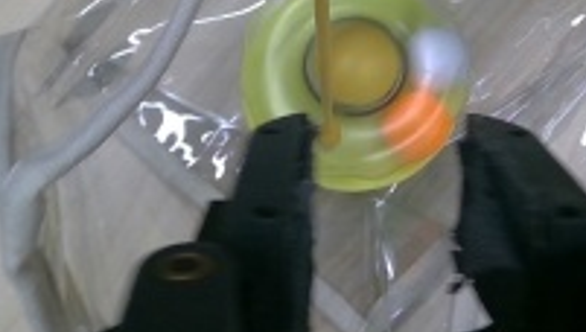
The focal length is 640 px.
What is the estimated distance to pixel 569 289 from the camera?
75mm

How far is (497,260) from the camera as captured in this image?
0.081 m

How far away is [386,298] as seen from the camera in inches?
10.87

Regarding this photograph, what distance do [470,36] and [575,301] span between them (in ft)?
0.741

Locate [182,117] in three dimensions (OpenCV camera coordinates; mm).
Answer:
(-49, -22, 287)

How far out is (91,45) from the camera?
0.291 m

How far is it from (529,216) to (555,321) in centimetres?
1.3

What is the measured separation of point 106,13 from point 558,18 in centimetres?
20.7

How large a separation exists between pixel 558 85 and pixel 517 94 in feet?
0.063

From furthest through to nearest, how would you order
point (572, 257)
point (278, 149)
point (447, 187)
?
point (447, 187), point (278, 149), point (572, 257)

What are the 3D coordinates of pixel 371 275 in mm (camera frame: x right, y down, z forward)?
(35, 47, 277)

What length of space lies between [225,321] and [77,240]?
0.242 m

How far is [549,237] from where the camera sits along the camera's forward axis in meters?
0.074

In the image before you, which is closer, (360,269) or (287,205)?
(287,205)

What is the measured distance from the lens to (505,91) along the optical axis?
28.1cm

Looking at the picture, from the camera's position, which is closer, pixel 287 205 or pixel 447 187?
pixel 287 205

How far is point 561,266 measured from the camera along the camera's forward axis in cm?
7.4

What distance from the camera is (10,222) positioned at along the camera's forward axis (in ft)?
0.365

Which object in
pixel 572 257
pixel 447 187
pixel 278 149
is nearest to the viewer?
pixel 572 257

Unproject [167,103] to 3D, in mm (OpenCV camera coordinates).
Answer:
(-56, -28, 287)

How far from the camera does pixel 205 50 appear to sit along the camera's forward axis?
288 millimetres

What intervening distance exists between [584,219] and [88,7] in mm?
265

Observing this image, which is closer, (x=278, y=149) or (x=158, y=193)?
(x=278, y=149)
